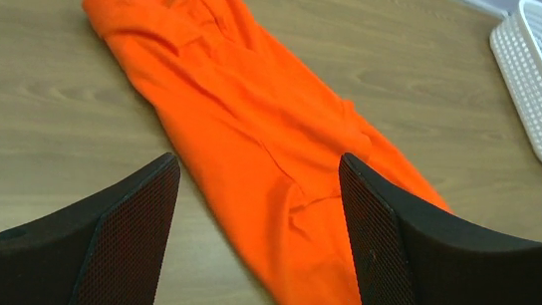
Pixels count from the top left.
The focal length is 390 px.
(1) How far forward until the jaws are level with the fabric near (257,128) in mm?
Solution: Around 160 mm.
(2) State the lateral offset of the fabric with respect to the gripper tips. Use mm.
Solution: 9 mm left.
